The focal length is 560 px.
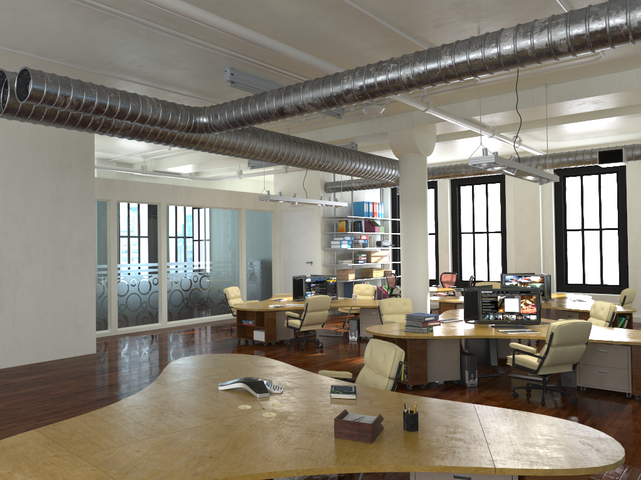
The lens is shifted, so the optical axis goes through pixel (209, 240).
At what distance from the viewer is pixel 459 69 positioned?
4.82 meters

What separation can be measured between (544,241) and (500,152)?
8.78 ft

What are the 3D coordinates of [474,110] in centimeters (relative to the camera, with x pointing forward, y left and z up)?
(958, -457, 223)

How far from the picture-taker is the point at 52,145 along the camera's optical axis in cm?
970

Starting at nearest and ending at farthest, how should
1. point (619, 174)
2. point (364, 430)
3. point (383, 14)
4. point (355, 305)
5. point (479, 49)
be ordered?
point (364, 430) → point (479, 49) → point (383, 14) → point (355, 305) → point (619, 174)

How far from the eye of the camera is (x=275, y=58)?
741cm

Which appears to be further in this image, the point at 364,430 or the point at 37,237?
the point at 37,237

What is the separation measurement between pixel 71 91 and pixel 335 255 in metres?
11.4

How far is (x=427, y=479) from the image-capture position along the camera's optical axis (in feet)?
10.8

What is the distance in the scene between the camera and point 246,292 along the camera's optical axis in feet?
51.1

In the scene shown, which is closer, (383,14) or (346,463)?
(346,463)

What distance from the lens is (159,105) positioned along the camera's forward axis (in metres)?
6.56

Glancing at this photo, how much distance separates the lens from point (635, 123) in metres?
11.6

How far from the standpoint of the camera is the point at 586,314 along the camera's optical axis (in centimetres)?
997

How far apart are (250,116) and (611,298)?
12440 millimetres

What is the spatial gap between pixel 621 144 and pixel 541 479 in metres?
14.1

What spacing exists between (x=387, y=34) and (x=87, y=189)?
584 cm

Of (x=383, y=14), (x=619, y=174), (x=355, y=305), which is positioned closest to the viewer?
(x=383, y=14)

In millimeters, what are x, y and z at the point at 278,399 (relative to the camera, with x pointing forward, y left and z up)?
(4234, -528, -1220)

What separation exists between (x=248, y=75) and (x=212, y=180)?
9257mm

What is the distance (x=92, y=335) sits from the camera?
10.2m

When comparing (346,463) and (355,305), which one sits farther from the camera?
(355,305)

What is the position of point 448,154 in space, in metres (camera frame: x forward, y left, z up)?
(15.20, -6.54, 2.36)
